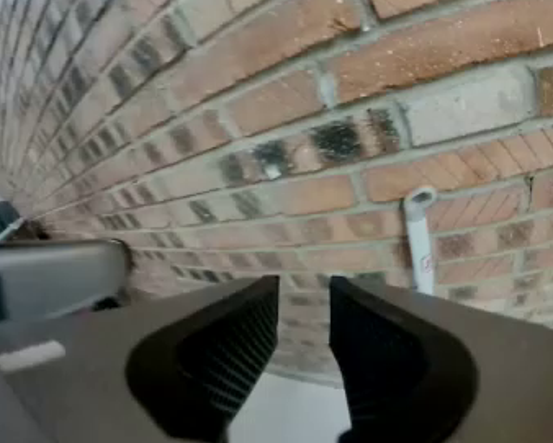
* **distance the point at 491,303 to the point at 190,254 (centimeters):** 57.0
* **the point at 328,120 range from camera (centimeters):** 22.1
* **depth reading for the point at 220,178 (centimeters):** 33.8
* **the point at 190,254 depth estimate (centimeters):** 53.8
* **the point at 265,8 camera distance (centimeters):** 16.5
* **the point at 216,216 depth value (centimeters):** 40.2
